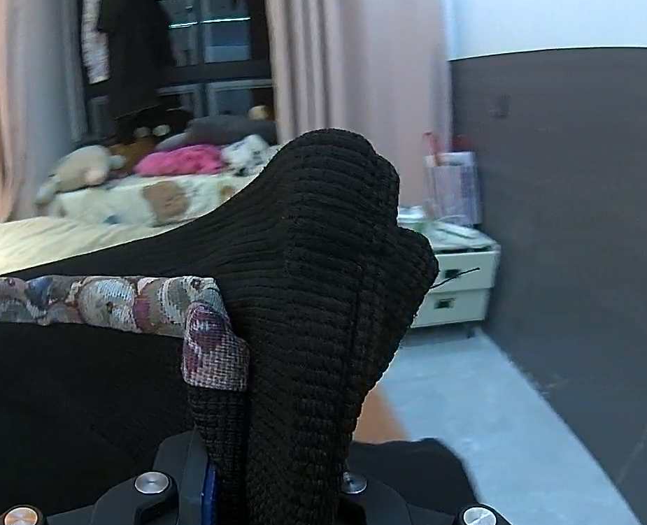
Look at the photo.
- what is distance of pixel (x=505, y=447) to the camera
[1] 18.6 cm [2] 60.8 cm [3] 33.6 cm [4] 110.0 cm
- [4] 110.0 cm
- I want to know how far pixel (x=531, y=505) is from the camera.
[1] 87.7 cm [2] 153.4 cm
- [1] 87.7 cm
- I'd like to know which is nearer the camera: pixel (x=508, y=446) or pixel (x=480, y=412).
[1] pixel (x=508, y=446) [2] pixel (x=480, y=412)
- [1] pixel (x=508, y=446)
- how far away is pixel (x=539, y=435) from the camera in this shot
[1] 166.8 cm [2] 114.4 cm [3] 243.1 cm
- [2] 114.4 cm
